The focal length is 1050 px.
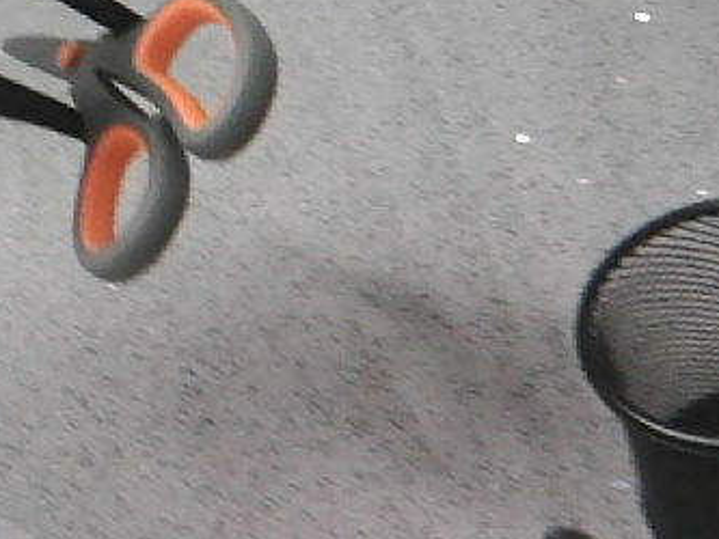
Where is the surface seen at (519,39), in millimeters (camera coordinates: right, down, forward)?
(84, -121, 568)

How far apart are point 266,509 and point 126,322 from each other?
14.7 centimetres

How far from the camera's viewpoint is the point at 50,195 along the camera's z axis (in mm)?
616

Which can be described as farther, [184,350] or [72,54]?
[184,350]

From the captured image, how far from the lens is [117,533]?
0.433 meters

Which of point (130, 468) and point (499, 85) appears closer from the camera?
point (130, 468)

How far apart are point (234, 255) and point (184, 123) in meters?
0.262

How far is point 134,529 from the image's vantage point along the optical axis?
0.432m

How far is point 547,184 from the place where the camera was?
1.605 ft

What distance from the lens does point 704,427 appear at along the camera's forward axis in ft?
1.212

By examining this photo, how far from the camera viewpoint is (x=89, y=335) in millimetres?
522

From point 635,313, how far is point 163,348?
24.4cm

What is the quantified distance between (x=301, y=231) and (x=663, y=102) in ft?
0.595

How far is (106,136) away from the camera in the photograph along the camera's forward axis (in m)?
0.298

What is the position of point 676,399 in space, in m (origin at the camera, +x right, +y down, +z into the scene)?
(0.111, 0.046, 0.372)

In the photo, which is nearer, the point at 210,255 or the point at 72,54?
the point at 72,54

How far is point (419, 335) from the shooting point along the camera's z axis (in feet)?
1.484

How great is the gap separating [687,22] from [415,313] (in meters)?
0.208

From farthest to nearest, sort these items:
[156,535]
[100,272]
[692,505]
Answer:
[156,535] > [692,505] > [100,272]

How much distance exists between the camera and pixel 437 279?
1.547 ft

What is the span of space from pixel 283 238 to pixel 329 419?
0.393 feet

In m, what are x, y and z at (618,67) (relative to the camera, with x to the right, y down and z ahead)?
(0.126, -0.098, 0.527)

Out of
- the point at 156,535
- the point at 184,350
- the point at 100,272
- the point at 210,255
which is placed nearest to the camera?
the point at 100,272
